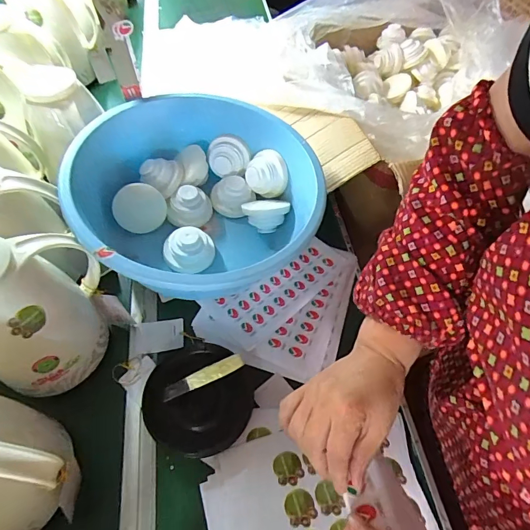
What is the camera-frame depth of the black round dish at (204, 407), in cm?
50.8
